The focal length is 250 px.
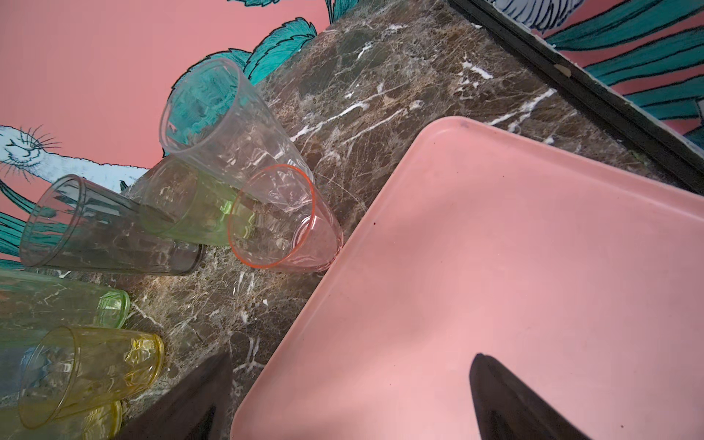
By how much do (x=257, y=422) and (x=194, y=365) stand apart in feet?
0.357

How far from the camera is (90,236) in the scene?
0.744 feet

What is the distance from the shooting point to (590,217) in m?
0.198

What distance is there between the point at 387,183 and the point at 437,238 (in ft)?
0.237

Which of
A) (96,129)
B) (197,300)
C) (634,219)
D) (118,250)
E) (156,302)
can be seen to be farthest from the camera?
(96,129)

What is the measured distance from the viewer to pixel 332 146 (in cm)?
31.5

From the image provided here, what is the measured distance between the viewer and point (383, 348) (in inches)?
8.82

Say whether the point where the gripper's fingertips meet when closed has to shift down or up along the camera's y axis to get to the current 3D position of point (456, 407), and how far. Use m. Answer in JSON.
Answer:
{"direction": "down", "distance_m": 0.081}

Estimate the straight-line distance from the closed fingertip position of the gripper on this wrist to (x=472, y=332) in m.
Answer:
0.153

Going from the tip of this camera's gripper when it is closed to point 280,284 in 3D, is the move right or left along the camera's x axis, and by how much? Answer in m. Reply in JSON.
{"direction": "left", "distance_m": 0.078}

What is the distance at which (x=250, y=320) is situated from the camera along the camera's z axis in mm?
282

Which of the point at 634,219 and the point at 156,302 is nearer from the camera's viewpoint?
the point at 634,219

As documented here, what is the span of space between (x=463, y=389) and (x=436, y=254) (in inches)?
4.03

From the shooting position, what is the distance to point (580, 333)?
180 millimetres

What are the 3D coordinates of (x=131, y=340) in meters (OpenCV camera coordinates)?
(-0.249, 0.120, 0.282)

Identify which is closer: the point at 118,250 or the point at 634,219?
the point at 634,219

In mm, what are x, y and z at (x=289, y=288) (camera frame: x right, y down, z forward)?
(-68, 64, 279)

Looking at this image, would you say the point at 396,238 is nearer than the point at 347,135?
Yes

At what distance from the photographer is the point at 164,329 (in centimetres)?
32.5

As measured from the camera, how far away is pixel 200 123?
0.222m

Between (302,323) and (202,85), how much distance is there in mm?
226

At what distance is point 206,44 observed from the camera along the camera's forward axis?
360 mm

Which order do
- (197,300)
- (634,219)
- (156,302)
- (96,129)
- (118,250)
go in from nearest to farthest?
(634,219) < (118,250) < (197,300) < (156,302) < (96,129)

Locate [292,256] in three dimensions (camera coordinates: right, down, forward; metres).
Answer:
(-0.042, 0.020, 0.184)

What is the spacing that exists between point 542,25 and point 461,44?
0.356ft

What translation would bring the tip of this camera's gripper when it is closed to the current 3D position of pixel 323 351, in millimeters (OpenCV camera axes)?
(-24, 63, 148)

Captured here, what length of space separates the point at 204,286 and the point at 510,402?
0.346 m
